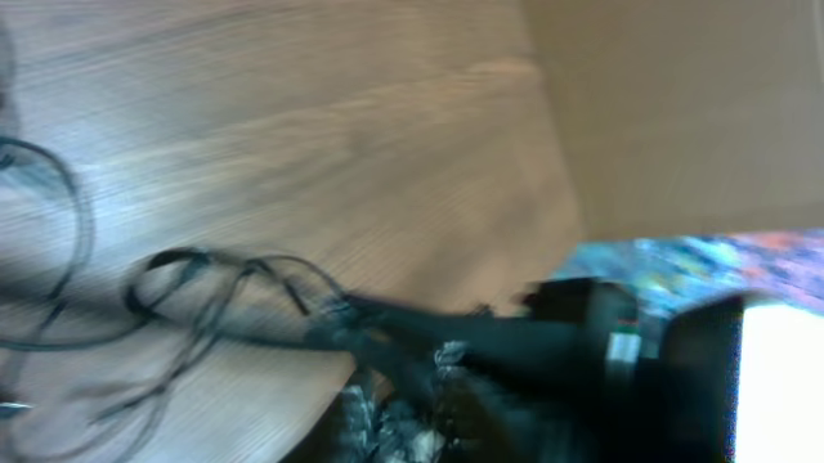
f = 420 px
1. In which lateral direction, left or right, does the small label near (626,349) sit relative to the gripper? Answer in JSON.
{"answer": "right"}
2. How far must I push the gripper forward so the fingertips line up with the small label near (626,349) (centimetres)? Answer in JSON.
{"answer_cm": 4.2}
